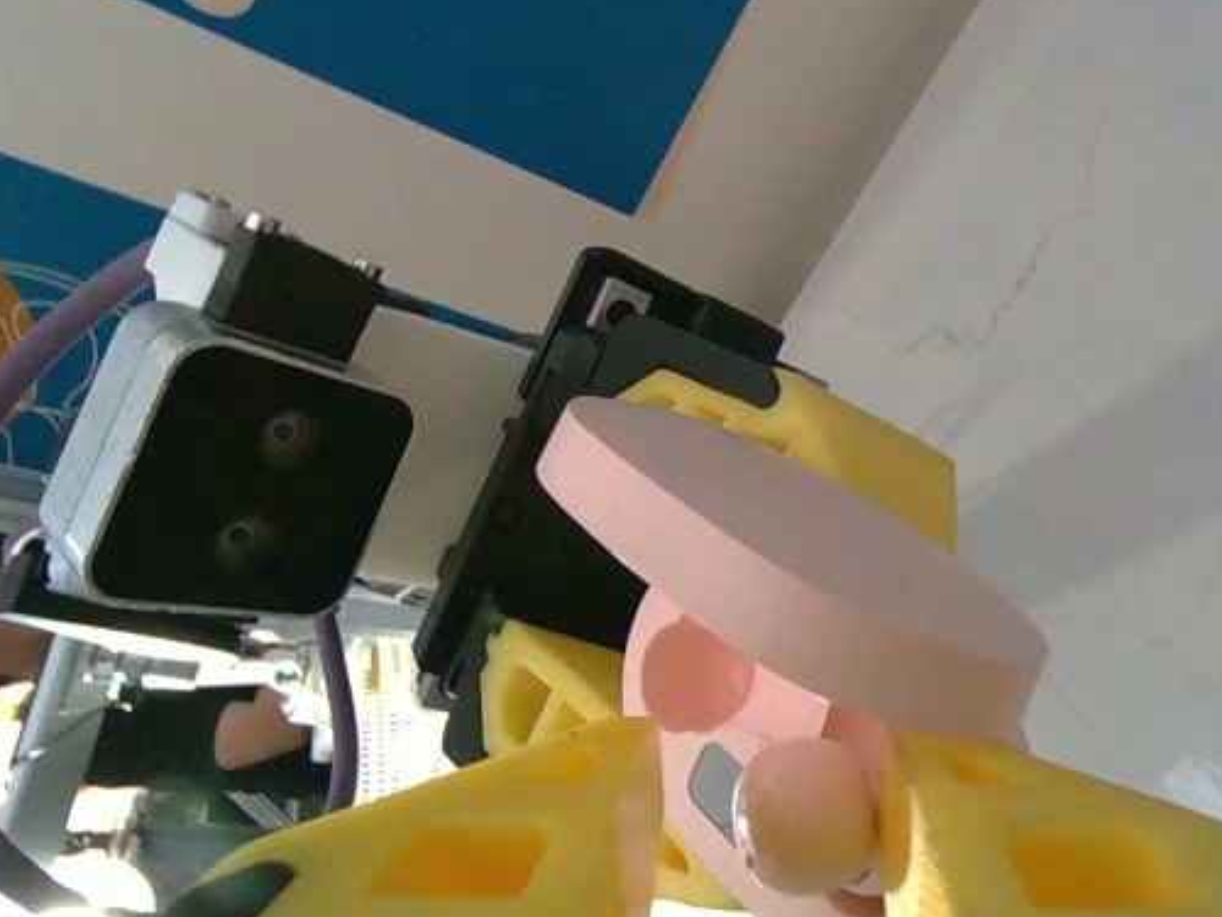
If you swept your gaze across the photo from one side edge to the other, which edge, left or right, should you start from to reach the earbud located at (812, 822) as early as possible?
Right.
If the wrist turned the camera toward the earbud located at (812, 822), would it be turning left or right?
Right.
